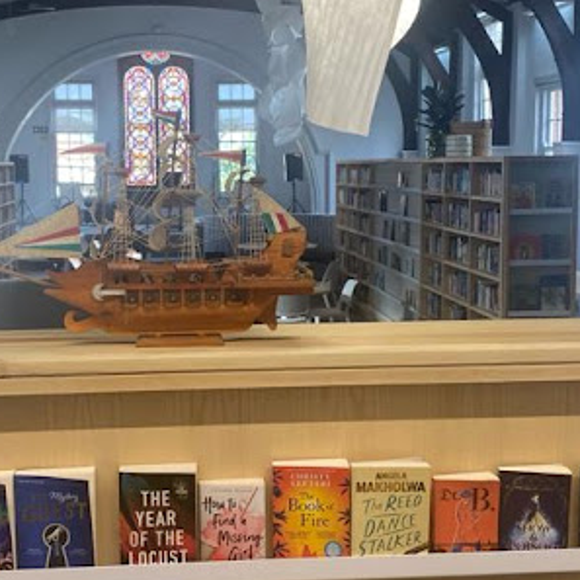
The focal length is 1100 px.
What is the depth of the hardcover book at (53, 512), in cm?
205.3
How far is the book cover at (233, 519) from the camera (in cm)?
208.2
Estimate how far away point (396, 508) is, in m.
2.092
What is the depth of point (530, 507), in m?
2.133
